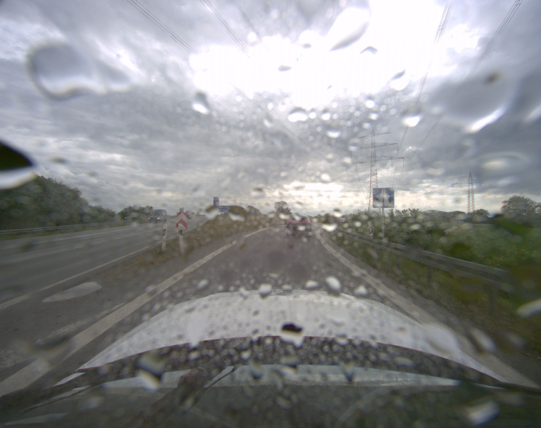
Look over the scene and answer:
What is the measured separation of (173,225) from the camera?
903 centimetres

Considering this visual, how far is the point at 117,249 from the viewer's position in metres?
8.96

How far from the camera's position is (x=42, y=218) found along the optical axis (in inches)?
1221

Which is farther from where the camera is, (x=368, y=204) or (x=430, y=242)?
(x=430, y=242)

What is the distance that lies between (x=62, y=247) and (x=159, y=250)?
6.23 metres

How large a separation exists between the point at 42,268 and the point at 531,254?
49.9ft

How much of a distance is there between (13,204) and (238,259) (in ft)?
114

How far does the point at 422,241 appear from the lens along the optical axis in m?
9.41

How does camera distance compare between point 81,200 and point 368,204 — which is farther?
point 81,200

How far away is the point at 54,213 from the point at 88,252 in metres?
35.9

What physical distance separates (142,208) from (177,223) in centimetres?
151

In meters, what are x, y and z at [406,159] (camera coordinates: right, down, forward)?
(5.20, -2.08, 7.98)

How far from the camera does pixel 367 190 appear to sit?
28.7 feet

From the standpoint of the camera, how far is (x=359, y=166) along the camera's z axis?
8.02 meters

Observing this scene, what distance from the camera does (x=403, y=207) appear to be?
8401mm

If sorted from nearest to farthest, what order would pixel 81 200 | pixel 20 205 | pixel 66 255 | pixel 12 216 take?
pixel 66 255
pixel 20 205
pixel 12 216
pixel 81 200

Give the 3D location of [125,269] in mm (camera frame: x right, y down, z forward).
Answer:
(-4115, 1539, 5609)

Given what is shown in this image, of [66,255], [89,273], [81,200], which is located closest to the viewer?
[89,273]

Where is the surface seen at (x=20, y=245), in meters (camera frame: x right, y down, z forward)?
(-14.85, 1.88, 11.86)

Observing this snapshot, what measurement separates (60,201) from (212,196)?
31.9 metres

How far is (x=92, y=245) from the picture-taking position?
412 inches

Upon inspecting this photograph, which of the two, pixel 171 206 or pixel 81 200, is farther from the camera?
pixel 81 200

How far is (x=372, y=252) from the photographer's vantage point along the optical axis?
823 cm
